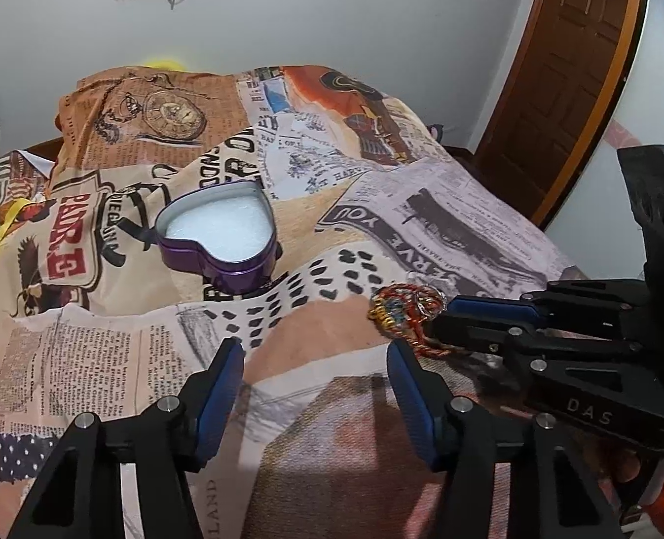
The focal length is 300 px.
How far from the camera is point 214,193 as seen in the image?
0.245 metres

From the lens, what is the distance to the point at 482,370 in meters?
0.150

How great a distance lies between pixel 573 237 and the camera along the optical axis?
933 millimetres

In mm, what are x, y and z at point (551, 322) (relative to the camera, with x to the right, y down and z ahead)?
(121, 29, 133)

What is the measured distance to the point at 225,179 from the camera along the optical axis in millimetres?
295

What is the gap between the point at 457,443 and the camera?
65 mm

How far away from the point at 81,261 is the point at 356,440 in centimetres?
24.9

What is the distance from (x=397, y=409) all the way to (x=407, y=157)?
418mm

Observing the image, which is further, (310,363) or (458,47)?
(458,47)

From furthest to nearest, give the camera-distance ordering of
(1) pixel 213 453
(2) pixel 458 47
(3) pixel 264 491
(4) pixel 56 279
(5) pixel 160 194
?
1. (2) pixel 458 47
2. (5) pixel 160 194
3. (4) pixel 56 279
4. (3) pixel 264 491
5. (1) pixel 213 453

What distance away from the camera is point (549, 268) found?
0.922 ft

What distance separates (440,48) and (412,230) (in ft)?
5.638

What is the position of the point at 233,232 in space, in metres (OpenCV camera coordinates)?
(-0.076, -0.029, 0.225)

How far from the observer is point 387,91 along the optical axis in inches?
57.44

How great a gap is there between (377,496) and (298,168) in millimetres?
322

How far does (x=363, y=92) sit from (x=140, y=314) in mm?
645

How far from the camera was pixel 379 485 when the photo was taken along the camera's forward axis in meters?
0.101

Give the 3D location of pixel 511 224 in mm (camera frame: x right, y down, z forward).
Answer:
(222, -55, 325)

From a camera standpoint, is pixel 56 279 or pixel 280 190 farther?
pixel 280 190

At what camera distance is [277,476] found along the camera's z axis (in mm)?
104

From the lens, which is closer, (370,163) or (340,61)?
(370,163)

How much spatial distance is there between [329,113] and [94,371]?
565 mm

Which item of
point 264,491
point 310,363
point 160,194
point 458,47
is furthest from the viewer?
point 458,47
